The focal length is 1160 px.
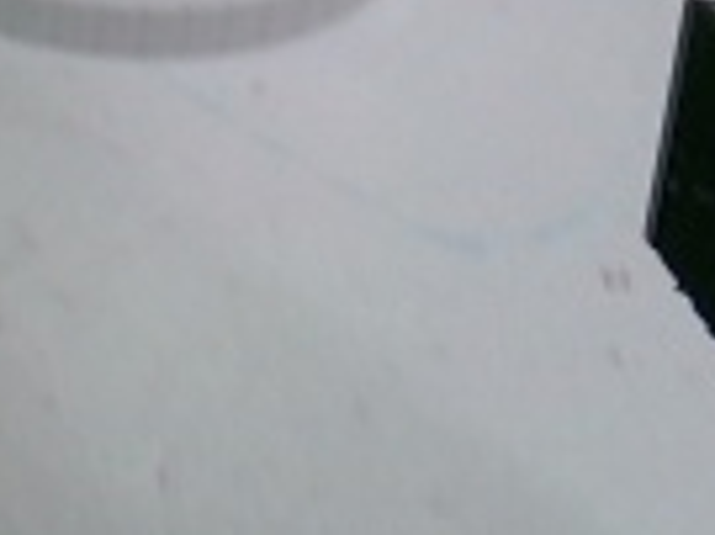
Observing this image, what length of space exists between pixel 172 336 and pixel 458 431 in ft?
0.18

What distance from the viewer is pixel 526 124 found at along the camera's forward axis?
0.898 ft

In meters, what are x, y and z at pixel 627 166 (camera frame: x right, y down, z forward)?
(0.060, -0.024, 0.273)

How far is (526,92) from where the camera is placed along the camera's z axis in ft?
0.92

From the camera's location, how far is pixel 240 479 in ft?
0.66

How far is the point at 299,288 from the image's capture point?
23.0 cm

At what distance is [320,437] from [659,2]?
6.62 inches

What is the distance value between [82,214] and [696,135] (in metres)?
0.14

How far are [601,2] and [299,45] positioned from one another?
0.09m

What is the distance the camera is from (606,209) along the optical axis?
0.26 m

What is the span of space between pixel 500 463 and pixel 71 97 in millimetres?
117

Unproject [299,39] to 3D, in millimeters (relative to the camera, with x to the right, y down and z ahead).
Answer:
(-14, -55, 275)

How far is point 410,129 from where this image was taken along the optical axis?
0.868ft

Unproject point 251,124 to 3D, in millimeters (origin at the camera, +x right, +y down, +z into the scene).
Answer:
(-24, -32, 254)

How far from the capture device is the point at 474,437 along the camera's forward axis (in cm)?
21.9

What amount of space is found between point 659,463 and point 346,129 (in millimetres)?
93

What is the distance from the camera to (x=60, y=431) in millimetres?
199

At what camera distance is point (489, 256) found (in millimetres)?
247
